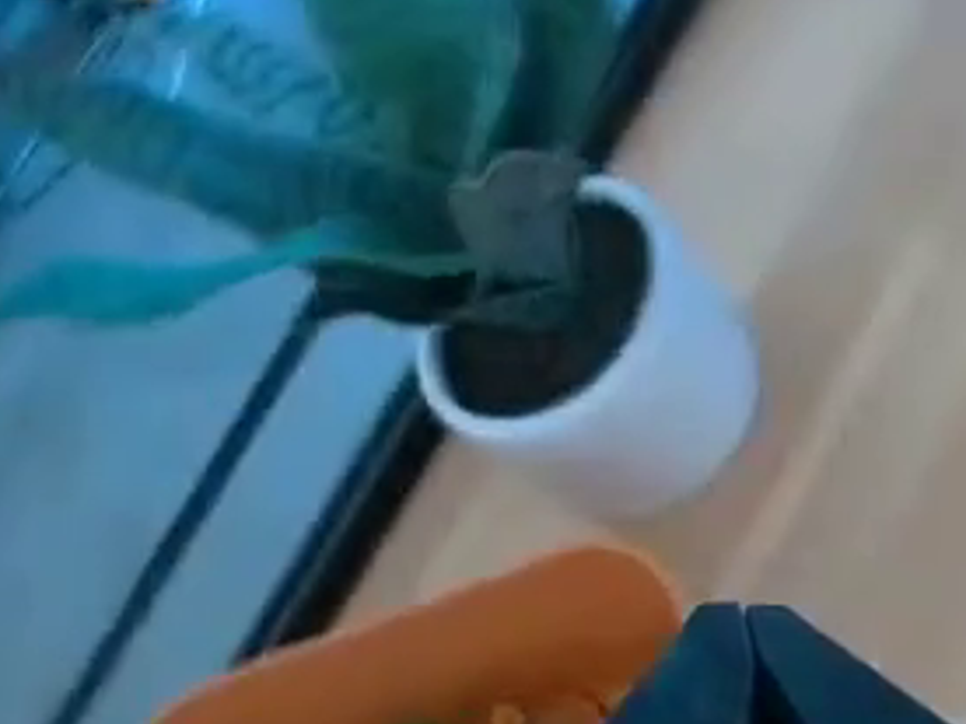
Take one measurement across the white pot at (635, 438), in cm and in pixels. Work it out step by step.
Physical span ≈ 8.9 cm
Edge pixels: (507, 464), (707, 273)
Span in pixels = √((707 - 507)² + (464 - 273)²) = 277 px
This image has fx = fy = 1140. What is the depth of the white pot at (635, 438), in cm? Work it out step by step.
Depth = focal length × physical span / span in pixels = 1140 × 8.9 / 277 = 36.6 cm
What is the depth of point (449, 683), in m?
0.34
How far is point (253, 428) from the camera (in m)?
1.78
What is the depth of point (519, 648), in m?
0.33
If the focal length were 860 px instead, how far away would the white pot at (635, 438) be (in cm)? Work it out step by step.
Depth = focal length × physical span / span in pixels = 860 × 8.9 / 277 = 27.6 cm
